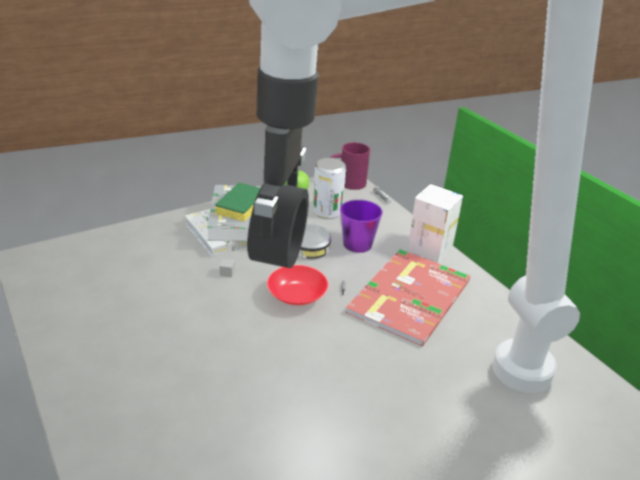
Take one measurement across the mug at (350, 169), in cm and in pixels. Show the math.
Actual size: about 11.4 cm
Opposite edges: (350, 142), (350, 189)
Size in the image = 189 - 142 = 47 px
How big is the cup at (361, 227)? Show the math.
Actual size: about 11.3 cm
Opposite edges: (361, 199), (361, 252)
Size in the image = 252 - 199 = 53 px
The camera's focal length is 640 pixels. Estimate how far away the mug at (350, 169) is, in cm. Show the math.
Distance = focal length * actual size / size in the image = 640 * 11.4 / 47 = 155.2 cm
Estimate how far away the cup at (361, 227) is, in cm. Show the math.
Distance = focal length * actual size / size in the image = 640 * 11.3 / 53 = 136.5 cm
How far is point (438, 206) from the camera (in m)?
1.239
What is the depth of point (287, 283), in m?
1.211
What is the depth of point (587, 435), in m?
0.954
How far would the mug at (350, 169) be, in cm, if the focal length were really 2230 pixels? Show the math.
Distance = focal length * actual size / size in the image = 2230 * 11.4 / 47 = 540.9 cm
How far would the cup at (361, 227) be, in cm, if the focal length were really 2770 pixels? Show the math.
Distance = focal length * actual size / size in the image = 2770 * 11.3 / 53 = 590.6 cm
